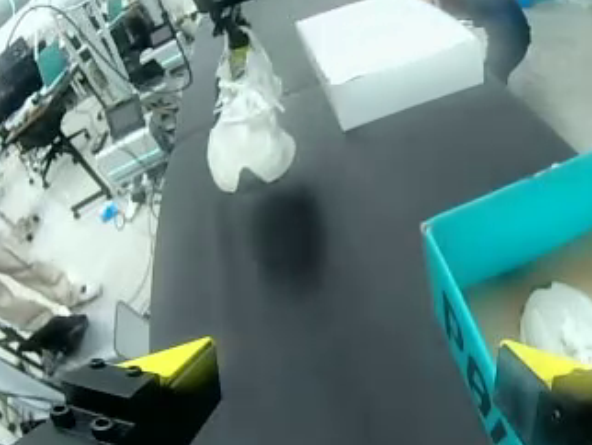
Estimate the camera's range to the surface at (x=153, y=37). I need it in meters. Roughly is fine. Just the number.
3.16
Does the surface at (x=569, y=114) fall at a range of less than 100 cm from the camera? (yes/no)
no
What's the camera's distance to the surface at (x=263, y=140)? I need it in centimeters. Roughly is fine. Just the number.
42
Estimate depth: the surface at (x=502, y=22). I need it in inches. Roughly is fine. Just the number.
44
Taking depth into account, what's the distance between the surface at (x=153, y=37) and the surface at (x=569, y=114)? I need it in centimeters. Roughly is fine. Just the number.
337
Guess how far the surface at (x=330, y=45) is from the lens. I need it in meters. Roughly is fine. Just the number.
0.73
